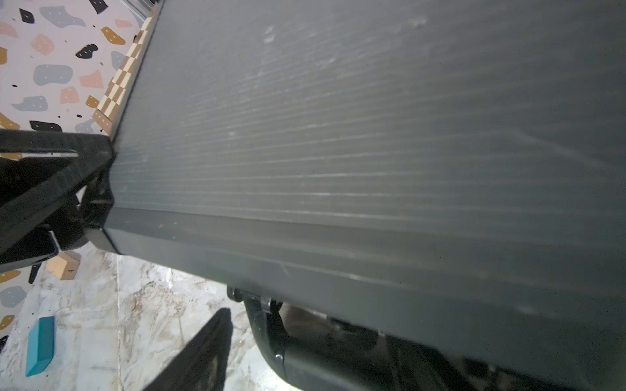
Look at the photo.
**From the wrist camera view, how far is the small wooden block at [62, 266] from the fingertips? A rough figure will do.**
0.43 m.

**From the wrist camera view, how far is the black handle at [267, 335] from the fingertips? A rough figure will do.**
0.05 m.

**From the wrist camera view, how far is the case at [372, 118] from the fingertips? A rough figure will do.**
0.08 m.

